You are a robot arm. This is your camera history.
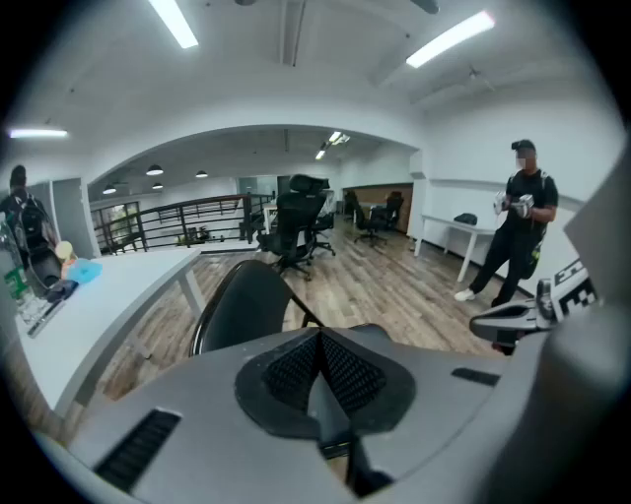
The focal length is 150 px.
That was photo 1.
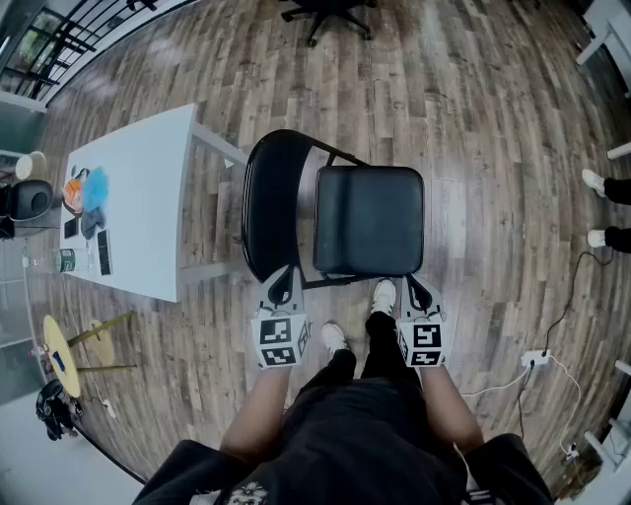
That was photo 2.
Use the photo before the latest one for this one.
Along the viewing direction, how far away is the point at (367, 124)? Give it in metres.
Close to 2.24 m.
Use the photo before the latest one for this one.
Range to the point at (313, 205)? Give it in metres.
1.35 m.
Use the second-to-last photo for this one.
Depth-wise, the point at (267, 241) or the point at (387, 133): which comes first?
That would be the point at (267, 241).
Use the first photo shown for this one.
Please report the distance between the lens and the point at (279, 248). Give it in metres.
Depth: 1.43 m.
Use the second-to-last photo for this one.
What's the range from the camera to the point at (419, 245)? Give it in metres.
2.35 m from the camera.
